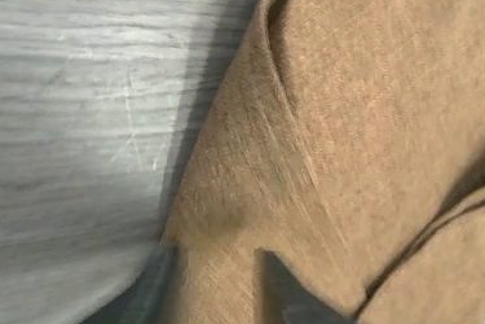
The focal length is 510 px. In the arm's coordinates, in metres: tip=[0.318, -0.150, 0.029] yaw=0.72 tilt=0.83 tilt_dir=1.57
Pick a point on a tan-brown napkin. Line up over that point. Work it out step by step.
Tan-brown napkin: at (393, 128)
Where the gripper would land: (201, 248)
Error right in the picture ≈ 0.093 m
Error up in the picture ≈ 0.029 m
Picture right, in the arm's axes = (cos(yaw), sin(yaw)) = (cos(0.72), sin(0.72)) = (0.752, 0.659)
Picture up, in the arm's axes = (-sin(yaw), cos(yaw)) = (-0.659, 0.752)
Move = error right * picture right + error up * picture up = 0.093 * (0.752, 0.659) + 0.029 * (-0.659, 0.752) = (0.051, 0.083) m
Goal = tip + move = (0.318, -0.150) + (0.051, 0.083) = (0.369, -0.067) m
Distance to move = sqrt(0.051^2 + 0.083^2) = 0.097 m
Lined up already (within 0.02 m)? 0.097 >= 0.02, so no
